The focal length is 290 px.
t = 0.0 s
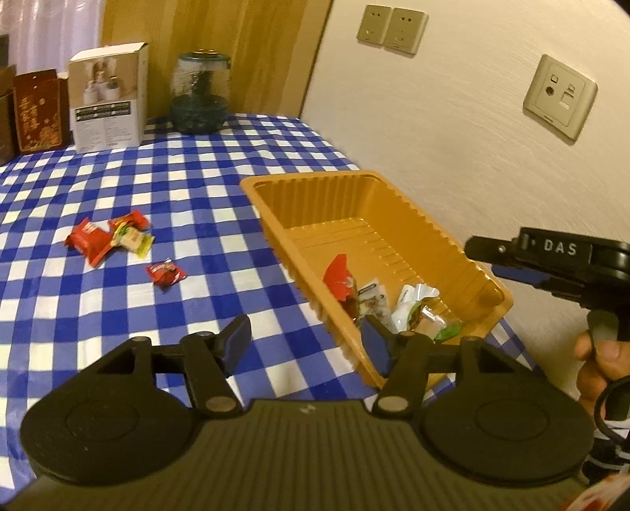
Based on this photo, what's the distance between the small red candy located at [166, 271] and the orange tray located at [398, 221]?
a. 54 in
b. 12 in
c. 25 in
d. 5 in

b. 12 in

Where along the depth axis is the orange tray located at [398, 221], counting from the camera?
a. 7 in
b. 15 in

b. 15 in

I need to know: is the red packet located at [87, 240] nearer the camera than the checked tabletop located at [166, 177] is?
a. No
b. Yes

b. Yes

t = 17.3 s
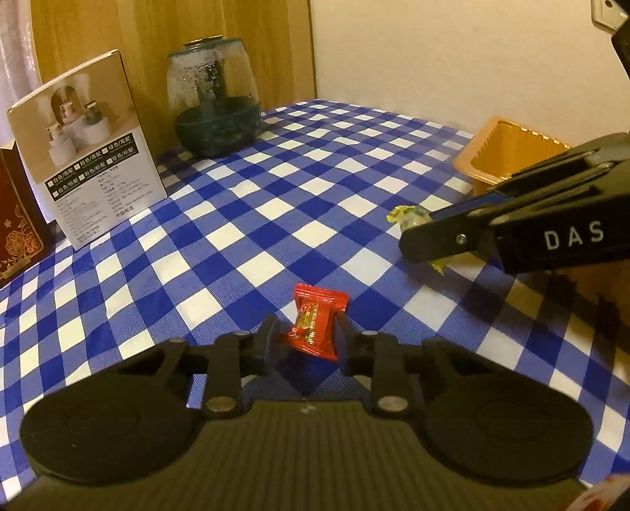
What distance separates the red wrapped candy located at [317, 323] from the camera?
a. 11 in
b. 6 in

b. 6 in

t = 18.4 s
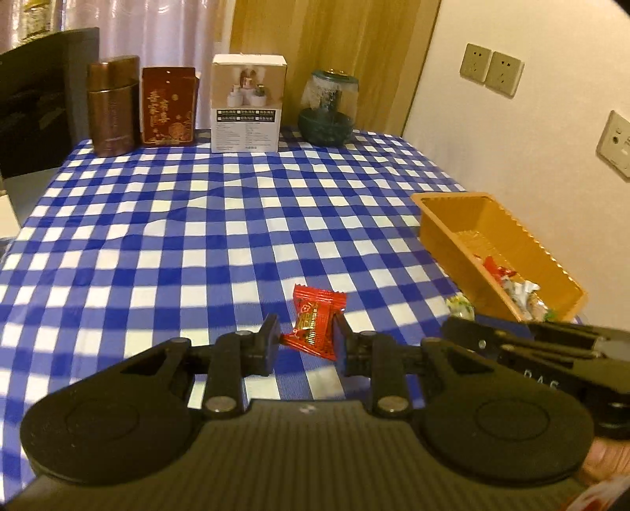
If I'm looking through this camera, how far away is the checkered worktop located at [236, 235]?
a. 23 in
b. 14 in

b. 14 in

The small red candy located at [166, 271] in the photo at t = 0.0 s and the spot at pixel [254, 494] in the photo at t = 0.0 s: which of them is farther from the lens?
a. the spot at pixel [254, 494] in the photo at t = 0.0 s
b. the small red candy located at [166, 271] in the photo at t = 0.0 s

b. the small red candy located at [166, 271] in the photo at t = 0.0 s

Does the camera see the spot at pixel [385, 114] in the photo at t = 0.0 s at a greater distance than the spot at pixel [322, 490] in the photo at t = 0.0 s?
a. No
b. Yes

b. Yes

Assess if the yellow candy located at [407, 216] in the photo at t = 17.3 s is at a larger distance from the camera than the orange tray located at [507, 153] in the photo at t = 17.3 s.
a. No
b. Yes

a. No

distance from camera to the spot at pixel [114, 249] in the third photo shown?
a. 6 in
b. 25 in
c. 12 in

c. 12 in

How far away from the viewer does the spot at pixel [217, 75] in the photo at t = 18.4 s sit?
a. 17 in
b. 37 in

a. 17 in

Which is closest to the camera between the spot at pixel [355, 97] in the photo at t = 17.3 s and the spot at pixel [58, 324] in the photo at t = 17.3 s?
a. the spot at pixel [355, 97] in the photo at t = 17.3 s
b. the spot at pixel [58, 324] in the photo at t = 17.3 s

b. the spot at pixel [58, 324] in the photo at t = 17.3 s

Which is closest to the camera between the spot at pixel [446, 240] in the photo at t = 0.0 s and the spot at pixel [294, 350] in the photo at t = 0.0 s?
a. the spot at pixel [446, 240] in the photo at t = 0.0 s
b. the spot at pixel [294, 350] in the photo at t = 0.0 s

b. the spot at pixel [294, 350] in the photo at t = 0.0 s

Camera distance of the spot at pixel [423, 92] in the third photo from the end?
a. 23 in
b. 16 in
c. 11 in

b. 16 in

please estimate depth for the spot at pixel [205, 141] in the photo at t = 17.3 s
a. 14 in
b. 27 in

a. 14 in

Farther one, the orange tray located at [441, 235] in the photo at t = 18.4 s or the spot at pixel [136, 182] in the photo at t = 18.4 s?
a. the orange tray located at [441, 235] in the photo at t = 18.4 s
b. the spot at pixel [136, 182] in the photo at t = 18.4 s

b. the spot at pixel [136, 182] in the photo at t = 18.4 s

